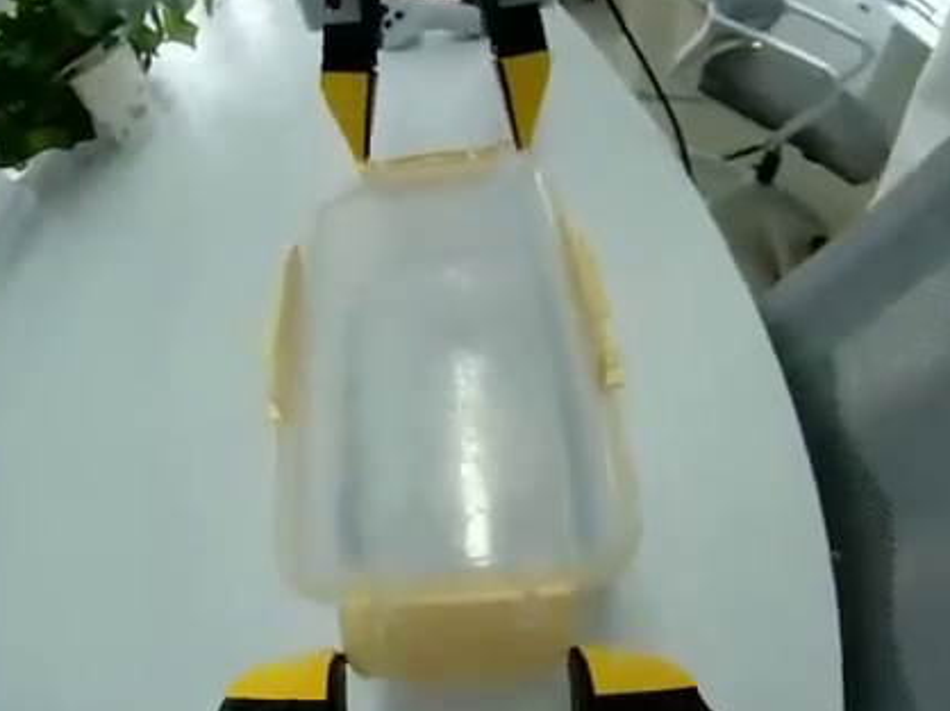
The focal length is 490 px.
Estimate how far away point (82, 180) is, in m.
0.360
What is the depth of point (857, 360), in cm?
19.1
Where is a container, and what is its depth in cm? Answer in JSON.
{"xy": [455, 482], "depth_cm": 20.5}
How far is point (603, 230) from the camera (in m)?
0.255
